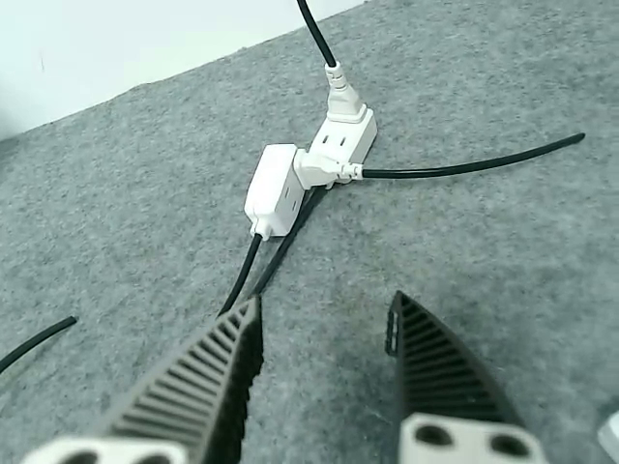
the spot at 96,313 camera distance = 26.0 centimeters
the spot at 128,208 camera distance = 31.5 centimeters
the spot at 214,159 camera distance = 32.4 centimeters
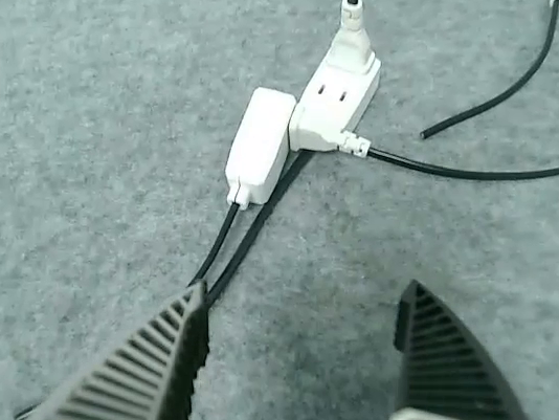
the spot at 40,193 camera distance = 25.1 centimeters
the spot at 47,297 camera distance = 21.7 centimeters
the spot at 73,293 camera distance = 21.7 centimeters
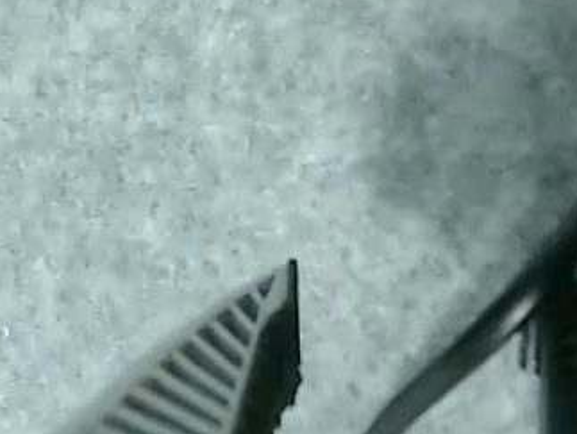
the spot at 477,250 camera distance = 12.9 centimeters
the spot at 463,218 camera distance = 13.0 centimeters
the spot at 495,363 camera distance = 13.1 centimeters
